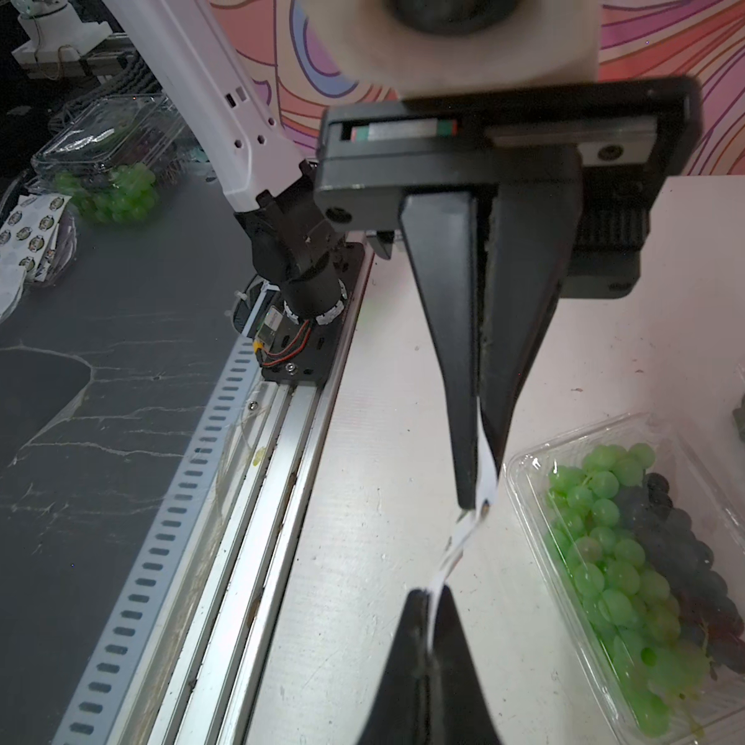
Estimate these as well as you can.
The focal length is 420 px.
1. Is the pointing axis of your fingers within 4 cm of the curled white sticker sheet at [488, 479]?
Yes.
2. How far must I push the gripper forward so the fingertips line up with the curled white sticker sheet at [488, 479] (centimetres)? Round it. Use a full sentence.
Measured along the approach axis, the fingertips are short of the curled white sticker sheet at [488, 479] by 3 cm.
